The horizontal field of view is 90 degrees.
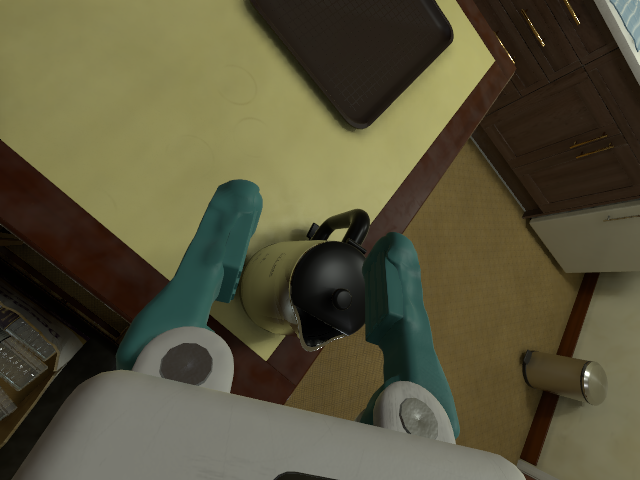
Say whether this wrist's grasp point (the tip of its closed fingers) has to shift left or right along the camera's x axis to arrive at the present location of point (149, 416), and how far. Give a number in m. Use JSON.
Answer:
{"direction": "left", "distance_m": 0.020}

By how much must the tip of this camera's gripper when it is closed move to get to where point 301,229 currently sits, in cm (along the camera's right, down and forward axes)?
(-3.2, -1.6, 44.8)

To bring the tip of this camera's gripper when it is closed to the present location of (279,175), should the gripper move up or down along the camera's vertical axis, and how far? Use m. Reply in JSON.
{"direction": "up", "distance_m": 0.112}

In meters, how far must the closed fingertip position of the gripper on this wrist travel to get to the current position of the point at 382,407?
0.069

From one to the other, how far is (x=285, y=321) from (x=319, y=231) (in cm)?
17.9

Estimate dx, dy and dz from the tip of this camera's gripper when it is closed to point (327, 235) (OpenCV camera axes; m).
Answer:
(0.014, -0.004, 0.393)

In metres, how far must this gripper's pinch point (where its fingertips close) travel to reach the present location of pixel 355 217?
0.297

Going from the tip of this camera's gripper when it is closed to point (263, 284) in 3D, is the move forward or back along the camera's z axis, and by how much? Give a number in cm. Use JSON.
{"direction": "forward", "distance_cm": 29.0}

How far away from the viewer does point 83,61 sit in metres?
0.452

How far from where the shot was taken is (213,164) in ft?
1.692

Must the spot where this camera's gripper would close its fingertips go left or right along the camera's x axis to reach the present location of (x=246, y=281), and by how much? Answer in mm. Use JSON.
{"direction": "left", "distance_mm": 107}

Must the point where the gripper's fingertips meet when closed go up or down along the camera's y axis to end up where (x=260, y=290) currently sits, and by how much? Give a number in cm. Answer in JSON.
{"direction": "down", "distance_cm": 7.0}

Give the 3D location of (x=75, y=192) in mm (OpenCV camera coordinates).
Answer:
(-331, -64, 430)

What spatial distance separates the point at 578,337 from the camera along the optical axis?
91.38 inches

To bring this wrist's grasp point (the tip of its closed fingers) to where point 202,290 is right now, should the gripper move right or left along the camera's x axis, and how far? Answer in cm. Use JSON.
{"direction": "left", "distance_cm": 2.7}

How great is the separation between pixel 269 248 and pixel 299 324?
0.162 meters

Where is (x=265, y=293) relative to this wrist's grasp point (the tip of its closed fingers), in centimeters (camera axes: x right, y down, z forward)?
(-6.8, 7.1, 28.3)

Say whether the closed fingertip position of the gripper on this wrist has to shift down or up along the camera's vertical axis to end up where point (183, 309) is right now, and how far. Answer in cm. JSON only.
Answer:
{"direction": "down", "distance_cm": 1.8}

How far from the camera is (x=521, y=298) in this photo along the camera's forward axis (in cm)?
224.4

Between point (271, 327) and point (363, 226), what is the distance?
190mm
